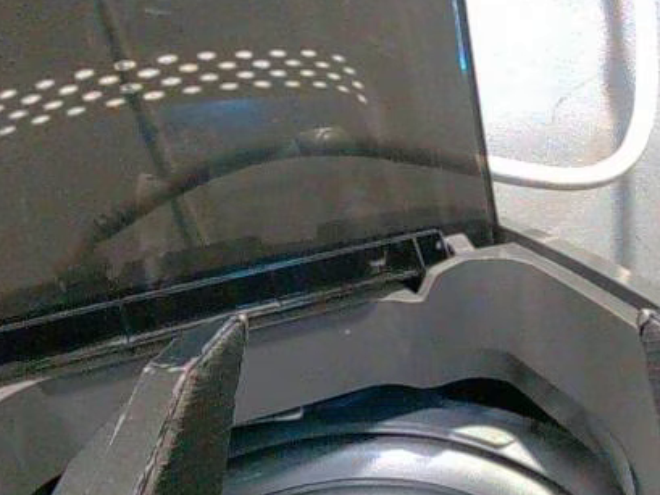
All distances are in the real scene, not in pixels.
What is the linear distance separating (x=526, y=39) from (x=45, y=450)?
1.829 ft

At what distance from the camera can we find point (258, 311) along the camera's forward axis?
1.385ft

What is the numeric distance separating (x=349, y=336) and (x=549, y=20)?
41.8cm

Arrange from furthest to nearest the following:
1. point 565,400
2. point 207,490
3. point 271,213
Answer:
point 271,213
point 565,400
point 207,490

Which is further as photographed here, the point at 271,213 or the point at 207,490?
the point at 271,213

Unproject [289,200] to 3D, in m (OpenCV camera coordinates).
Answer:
(-0.027, -0.031, 0.439)

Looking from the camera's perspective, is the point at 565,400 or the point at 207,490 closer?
the point at 207,490

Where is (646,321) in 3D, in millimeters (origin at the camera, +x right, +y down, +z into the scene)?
(53, 12, 105)

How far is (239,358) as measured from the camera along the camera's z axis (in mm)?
111

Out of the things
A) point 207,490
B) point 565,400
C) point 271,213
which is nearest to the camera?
point 207,490

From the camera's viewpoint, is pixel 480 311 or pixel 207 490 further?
pixel 480 311

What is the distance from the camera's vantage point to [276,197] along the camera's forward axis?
0.44m

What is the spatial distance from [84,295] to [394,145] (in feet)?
0.74

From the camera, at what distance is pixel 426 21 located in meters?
0.43

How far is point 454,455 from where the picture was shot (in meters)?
0.47

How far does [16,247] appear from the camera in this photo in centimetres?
40.5

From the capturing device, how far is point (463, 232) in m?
0.46

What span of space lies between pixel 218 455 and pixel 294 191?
35.2 cm

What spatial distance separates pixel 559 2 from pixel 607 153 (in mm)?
171

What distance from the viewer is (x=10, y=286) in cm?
40.8

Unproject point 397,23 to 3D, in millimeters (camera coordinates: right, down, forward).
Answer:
(44, -147, 424)

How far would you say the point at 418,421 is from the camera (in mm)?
480

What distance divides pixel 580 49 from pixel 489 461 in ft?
1.45
